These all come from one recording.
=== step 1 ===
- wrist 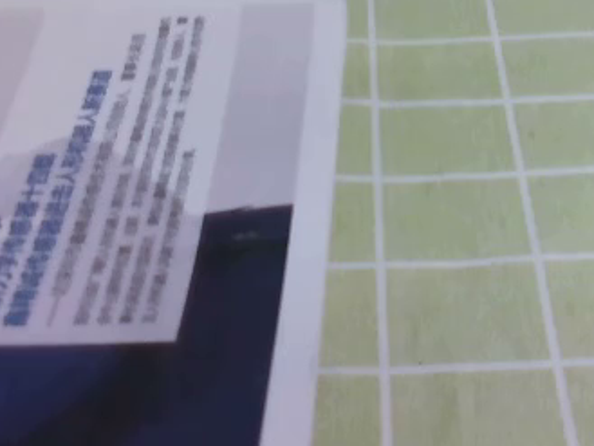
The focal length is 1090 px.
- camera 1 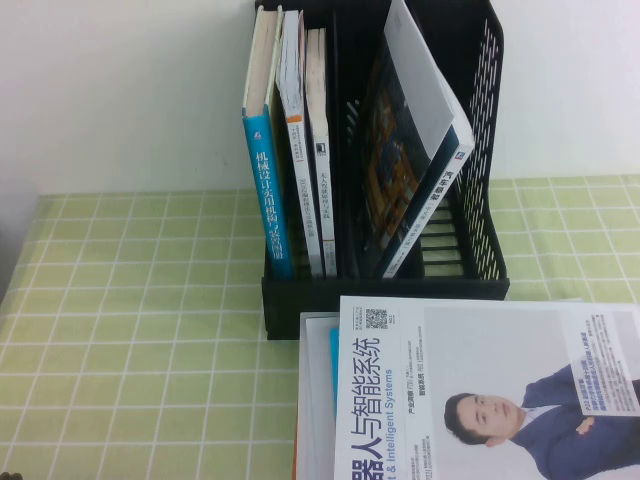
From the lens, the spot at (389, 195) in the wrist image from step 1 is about 0.33 meters away.
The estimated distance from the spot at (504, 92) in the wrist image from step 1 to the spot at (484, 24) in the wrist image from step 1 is 0.04 meters.
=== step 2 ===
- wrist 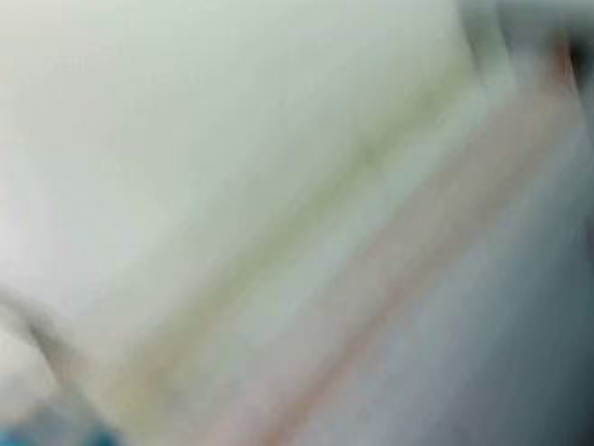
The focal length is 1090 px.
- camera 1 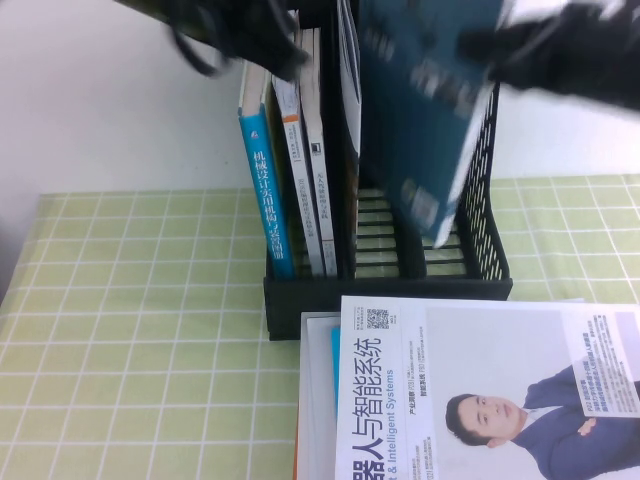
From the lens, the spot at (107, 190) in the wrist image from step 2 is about 0.69 meters away.
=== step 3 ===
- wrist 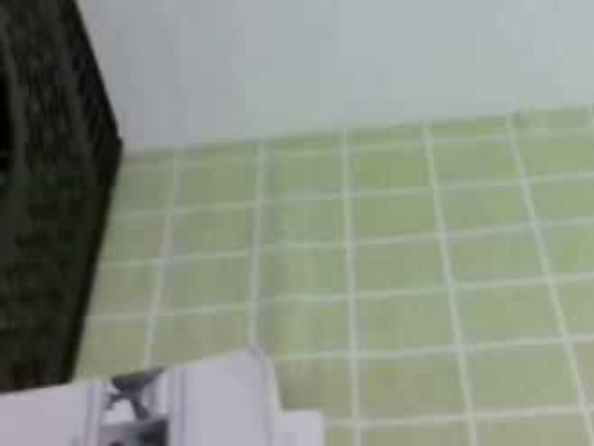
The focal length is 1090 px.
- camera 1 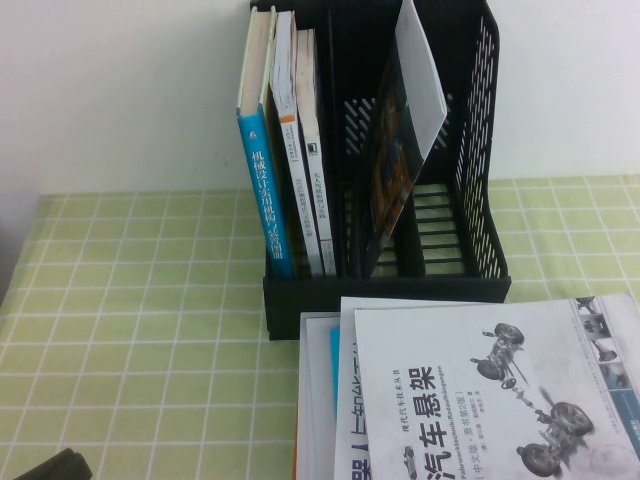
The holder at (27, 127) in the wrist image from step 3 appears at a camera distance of 0.44 meters.
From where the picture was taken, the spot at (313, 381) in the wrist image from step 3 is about 0.44 meters away.
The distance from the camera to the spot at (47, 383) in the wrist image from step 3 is 0.43 meters.
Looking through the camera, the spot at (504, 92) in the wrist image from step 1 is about 0.36 meters away.
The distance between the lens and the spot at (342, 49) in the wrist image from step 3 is 0.55 meters.
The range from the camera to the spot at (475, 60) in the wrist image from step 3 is 0.55 meters.
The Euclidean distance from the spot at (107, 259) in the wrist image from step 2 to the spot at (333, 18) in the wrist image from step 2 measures 0.22 meters.
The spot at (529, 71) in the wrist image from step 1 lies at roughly 0.37 meters from the camera.
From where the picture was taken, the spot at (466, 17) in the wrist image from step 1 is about 0.39 meters away.
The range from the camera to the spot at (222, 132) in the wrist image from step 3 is 0.57 meters.
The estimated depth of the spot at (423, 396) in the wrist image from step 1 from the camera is 0.28 meters.
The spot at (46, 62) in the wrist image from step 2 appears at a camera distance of 0.64 meters.
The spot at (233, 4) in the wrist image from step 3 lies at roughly 0.53 meters from the camera.
